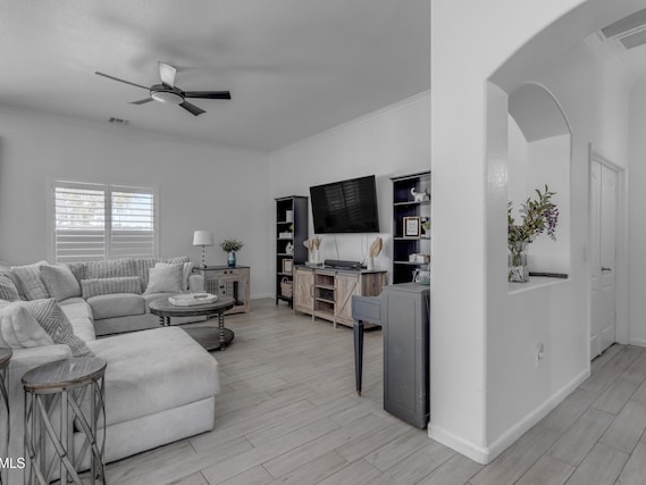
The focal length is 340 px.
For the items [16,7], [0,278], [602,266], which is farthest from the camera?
[602,266]

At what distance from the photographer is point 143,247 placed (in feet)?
18.6

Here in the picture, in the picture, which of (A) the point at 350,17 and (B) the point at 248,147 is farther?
(B) the point at 248,147

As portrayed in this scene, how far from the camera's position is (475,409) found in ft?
6.31

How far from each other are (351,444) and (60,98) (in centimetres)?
519

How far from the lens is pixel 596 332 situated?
3592 millimetres

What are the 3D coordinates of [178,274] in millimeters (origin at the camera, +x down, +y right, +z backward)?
(465, -2111, -4895)

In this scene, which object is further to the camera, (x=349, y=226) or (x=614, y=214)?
(x=349, y=226)

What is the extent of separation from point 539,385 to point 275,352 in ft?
7.77

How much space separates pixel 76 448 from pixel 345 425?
1.53m

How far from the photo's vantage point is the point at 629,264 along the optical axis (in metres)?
4.10

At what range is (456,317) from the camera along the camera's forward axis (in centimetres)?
201

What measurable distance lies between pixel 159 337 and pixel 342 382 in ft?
5.02

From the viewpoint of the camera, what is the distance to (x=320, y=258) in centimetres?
600

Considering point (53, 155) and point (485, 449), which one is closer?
point (485, 449)

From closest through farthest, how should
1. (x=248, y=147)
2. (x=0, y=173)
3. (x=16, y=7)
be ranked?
(x=16, y=7)
(x=0, y=173)
(x=248, y=147)

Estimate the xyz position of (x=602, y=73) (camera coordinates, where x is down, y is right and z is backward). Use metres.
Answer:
(-1.63, 2.69, -3.43)

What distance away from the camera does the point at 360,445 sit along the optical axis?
6.67 feet

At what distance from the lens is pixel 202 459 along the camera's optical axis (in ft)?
6.14

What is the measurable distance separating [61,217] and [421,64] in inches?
210

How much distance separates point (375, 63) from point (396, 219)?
194 centimetres

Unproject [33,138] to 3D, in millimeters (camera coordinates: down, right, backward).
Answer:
(-1505, -4179, -4739)

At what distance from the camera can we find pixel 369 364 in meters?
3.37
